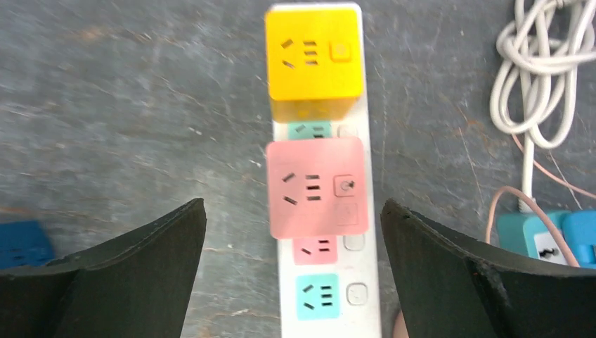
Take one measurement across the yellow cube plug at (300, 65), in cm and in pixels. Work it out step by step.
Actual span ≈ 5.9 cm
Endpoints: (267, 67), (361, 62)
Span in the image = √((361 - 267)² + (67 - 62)²) = 94 px
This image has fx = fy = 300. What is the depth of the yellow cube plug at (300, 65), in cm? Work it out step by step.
Distance from the camera = focal length × actual span / span in the image = 300 × 5.9 / 94 = 18.8 cm
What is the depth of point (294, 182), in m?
0.18
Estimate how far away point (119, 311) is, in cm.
7.7
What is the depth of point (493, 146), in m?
0.28
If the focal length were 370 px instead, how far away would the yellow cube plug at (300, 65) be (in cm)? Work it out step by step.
Distance from the camera = focal length × actual span / span in the image = 370 × 5.9 / 94 = 23.2 cm
